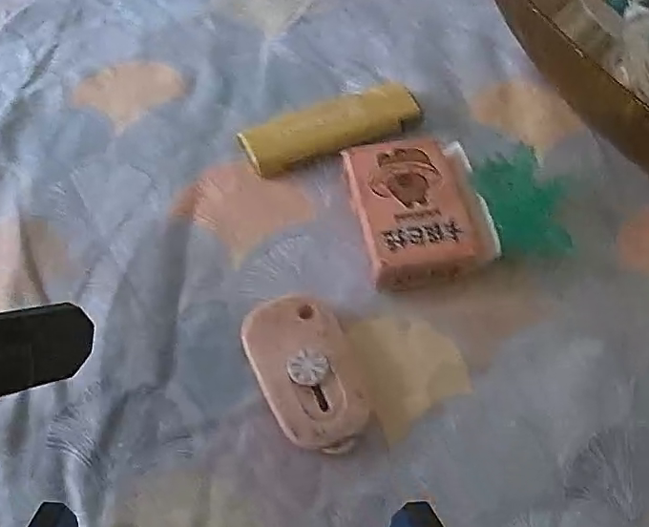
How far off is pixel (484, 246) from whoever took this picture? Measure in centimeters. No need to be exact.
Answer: roughly 22 cm
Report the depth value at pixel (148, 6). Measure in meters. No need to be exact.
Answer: roughly 0.30 m
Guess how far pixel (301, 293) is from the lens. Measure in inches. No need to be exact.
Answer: roughly 9 in
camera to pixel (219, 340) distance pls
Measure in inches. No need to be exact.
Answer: roughly 8 in
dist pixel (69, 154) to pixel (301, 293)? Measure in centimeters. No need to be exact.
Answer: roughly 13 cm
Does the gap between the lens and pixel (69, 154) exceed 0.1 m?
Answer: yes
